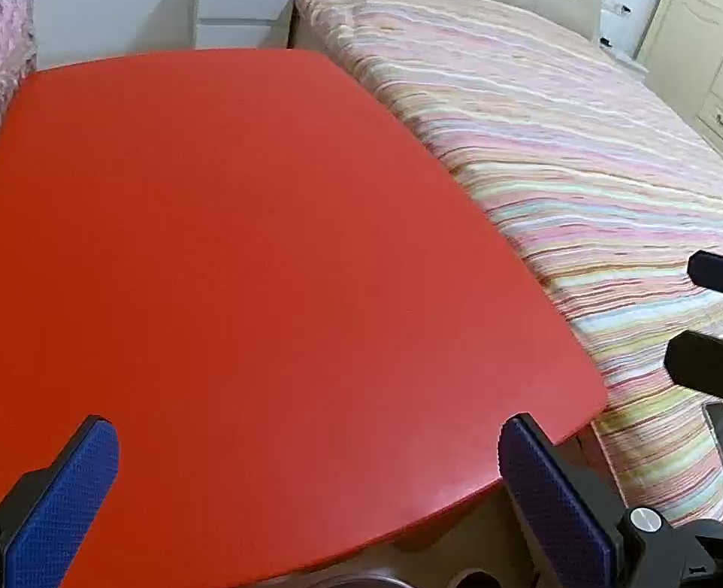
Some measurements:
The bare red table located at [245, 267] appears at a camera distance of 370 mm.
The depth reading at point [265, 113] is 553 mm.
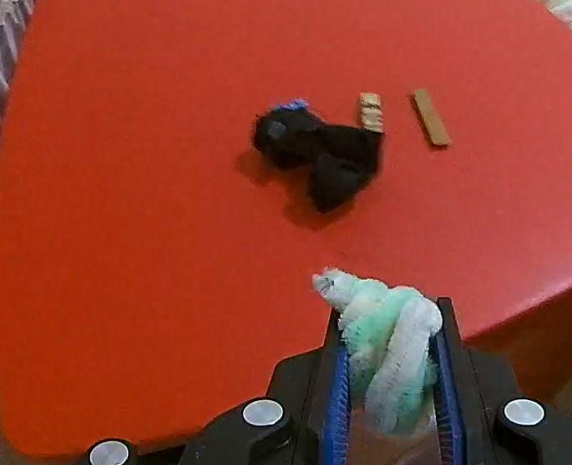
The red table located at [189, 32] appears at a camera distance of 435 mm.
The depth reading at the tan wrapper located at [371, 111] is 343 mm.
